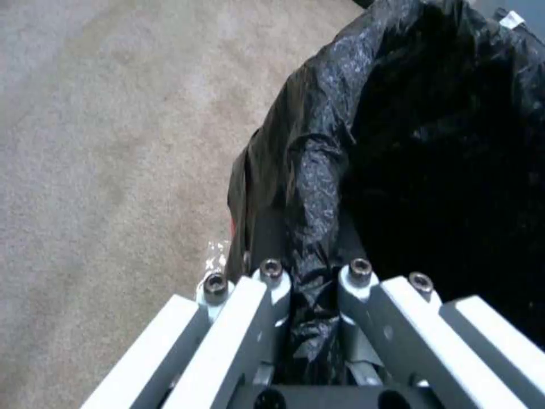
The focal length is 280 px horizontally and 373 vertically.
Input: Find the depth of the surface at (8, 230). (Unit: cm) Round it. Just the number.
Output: 33
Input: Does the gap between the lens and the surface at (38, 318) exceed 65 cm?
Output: No
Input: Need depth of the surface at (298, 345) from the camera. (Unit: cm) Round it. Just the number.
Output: 8
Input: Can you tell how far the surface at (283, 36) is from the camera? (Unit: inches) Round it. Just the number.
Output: 33
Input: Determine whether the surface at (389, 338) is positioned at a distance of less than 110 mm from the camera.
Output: Yes
